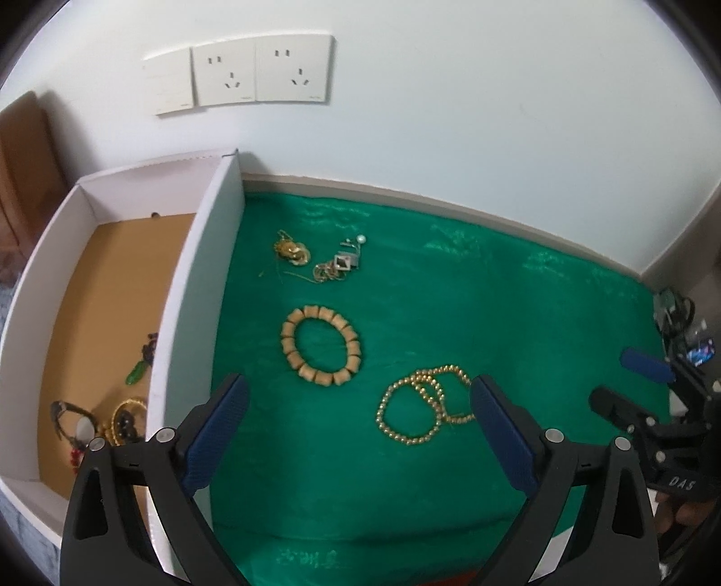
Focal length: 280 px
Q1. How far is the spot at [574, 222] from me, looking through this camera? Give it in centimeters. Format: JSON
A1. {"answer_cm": 39.2}

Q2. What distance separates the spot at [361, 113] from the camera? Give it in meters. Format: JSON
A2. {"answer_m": 0.285}

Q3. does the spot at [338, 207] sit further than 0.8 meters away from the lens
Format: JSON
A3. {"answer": false}

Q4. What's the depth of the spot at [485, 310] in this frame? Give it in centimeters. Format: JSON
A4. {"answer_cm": 35.8}

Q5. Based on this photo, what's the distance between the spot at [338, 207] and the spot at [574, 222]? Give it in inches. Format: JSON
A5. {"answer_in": 17.1}

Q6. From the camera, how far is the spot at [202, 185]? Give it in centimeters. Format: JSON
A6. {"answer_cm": 32.2}

